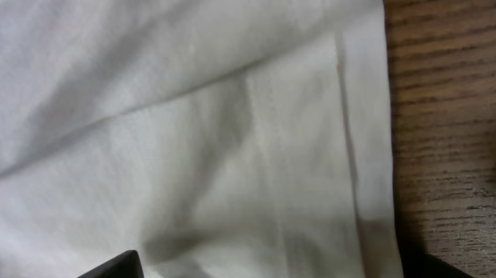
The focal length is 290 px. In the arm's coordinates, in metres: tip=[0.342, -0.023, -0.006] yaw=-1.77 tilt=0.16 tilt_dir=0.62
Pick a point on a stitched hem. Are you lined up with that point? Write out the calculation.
Stitched hem: at (358, 179)
Where the gripper would land: (285, 251)
Error right in the picture ≈ 0.024 m
Error up in the picture ≈ 0.029 m
Picture right, in the arm's axes = (cos(yaw), sin(yaw)) = (cos(-1.77), sin(-1.77)) = (-0.198, -0.980)
Picture up, in the arm's axes = (-sin(yaw), cos(yaw)) = (0.980, -0.198)
Move = error right · picture right + error up · picture up = 0.024 · (-0.198, -0.980) + 0.029 · (0.980, -0.198) = (0.024, -0.029) m
New position = tip + move = (0.342, -0.023) + (0.024, -0.029) = (0.366, -0.052) m
Length of the move = √(0.024² + (-0.029)²) = 0.038 m
Lined up (within 0.02 m)? 0.038 ≥ 0.02, so no
